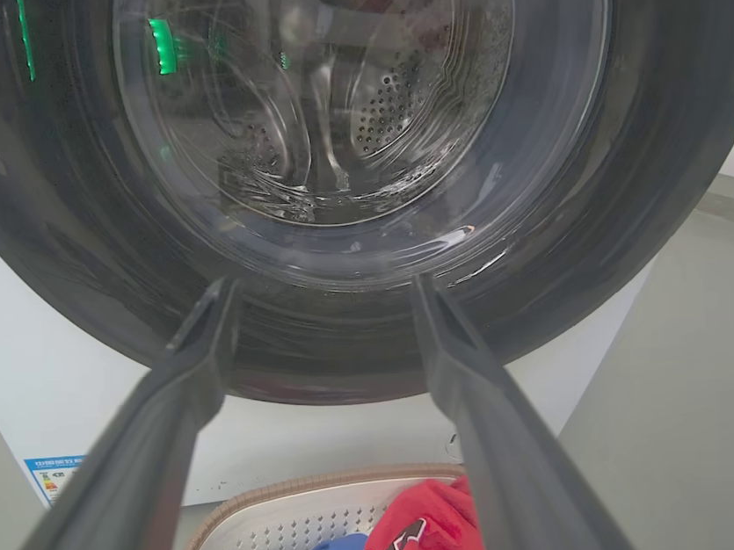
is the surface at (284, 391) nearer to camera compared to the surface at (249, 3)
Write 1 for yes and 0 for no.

0

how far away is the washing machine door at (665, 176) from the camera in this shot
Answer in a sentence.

It's about 0.307 m away.

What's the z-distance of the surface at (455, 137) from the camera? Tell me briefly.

Approximately 0.354 m.

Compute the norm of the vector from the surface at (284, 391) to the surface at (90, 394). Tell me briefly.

About 0.170 m, straight-line.

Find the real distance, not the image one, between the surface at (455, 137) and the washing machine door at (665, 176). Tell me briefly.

Around 0.153 m, point to point.

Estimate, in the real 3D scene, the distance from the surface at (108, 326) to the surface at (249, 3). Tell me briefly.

0.233 m

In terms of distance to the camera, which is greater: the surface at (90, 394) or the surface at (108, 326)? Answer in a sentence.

That's the surface at (90, 394).

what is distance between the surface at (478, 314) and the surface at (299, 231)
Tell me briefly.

Close to 0.160 m.

